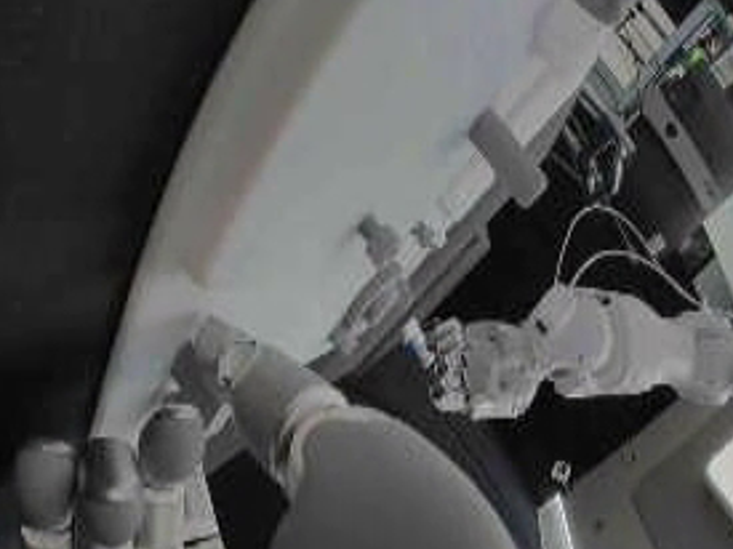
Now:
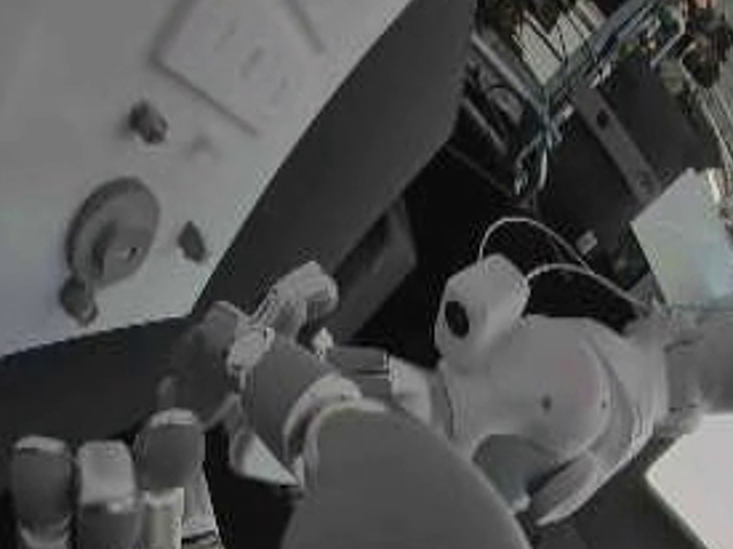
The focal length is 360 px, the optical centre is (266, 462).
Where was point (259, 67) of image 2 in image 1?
[472, 183]
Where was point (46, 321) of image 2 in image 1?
[315, 344]
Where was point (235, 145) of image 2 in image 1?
[438, 222]
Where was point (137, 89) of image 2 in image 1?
[423, 209]
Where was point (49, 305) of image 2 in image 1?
[323, 334]
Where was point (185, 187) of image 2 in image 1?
[407, 253]
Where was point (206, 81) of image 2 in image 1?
[452, 201]
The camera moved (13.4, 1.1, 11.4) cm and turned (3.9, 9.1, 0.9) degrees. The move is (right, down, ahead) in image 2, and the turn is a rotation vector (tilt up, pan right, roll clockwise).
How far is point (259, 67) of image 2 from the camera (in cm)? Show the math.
Match in image 1: (472, 183)
Lens distortion: too large to triangulate
Depth ≈ 16.2 cm
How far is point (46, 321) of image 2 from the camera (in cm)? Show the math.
Match in image 1: (315, 344)
Lens distortion: too large to triangulate
Depth ≈ 20.0 cm
